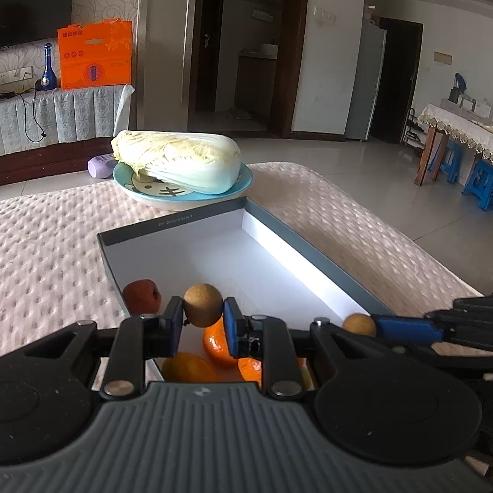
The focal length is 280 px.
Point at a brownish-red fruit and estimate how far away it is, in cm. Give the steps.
Position in the image: (142, 296)
Endpoints: (122, 298), (161, 295)
Span in the image = √((161 − 122)² + (298 − 295)²) = 39 px
Physical span ≈ 3.2 cm
Distance = focal length × physical span / span in the image = 280 × 3.2 / 39 = 23.0 cm
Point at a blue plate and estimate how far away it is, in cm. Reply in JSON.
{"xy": [237, 188], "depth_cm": 39.2}
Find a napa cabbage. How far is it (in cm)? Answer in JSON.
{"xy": [181, 161], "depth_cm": 36.8}
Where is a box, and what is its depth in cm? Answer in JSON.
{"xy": [314, 250], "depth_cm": 25.2}
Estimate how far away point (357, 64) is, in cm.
230.3
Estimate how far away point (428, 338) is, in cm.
12.2
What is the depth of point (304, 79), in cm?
220.8
